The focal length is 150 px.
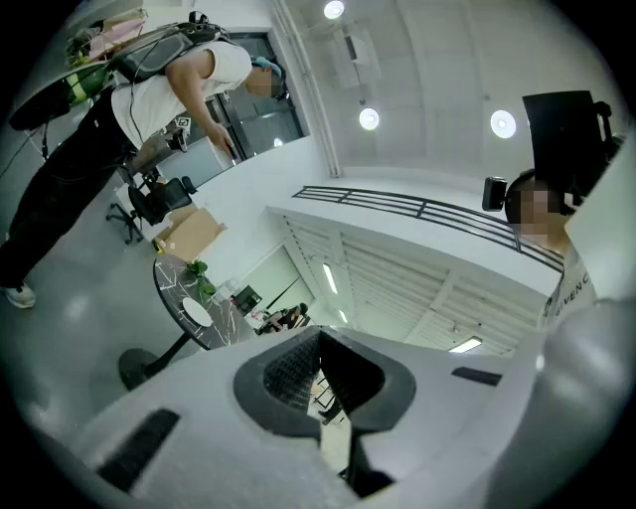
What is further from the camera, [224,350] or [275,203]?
[275,203]

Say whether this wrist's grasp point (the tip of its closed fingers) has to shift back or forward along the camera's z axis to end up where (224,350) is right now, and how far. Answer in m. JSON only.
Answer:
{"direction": "back", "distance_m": 0.043}

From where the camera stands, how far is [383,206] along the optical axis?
8.044 feet

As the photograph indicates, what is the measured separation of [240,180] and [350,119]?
320.0 centimetres

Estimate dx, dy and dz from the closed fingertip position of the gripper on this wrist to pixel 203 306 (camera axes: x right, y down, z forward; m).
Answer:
(-0.575, 0.205, 0.495)

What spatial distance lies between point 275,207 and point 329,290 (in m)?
3.17

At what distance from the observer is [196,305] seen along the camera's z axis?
1.742 ft

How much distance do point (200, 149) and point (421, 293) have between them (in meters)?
5.15

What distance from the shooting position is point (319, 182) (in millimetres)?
4498

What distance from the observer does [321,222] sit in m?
2.52

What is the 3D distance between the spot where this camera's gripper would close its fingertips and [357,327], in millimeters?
6336

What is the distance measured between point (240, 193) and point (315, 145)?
2622mm

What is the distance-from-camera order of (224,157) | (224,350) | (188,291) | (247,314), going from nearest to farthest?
(224,350) < (188,291) < (224,157) < (247,314)

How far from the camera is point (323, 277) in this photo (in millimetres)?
4701

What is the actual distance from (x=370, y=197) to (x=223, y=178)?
311.1 centimetres

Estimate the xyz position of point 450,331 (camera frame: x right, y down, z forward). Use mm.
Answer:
(2407, 1426, 2045)

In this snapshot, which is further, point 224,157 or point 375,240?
point 224,157

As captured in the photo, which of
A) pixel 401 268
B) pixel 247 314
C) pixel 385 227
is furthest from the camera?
pixel 247 314

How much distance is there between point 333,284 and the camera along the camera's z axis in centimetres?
387.5

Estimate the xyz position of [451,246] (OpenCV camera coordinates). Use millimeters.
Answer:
(1468, -88, 1349)

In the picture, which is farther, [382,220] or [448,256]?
[382,220]

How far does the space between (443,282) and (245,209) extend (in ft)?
13.53

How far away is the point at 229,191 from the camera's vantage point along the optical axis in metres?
2.89

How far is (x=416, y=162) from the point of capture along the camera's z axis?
2.91 meters

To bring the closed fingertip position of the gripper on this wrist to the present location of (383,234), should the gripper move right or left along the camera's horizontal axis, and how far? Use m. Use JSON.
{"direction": "right", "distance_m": 0.787}

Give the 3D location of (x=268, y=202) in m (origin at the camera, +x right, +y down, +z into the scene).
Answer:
(-1.298, -1.331, 3.641)

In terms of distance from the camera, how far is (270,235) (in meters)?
4.00
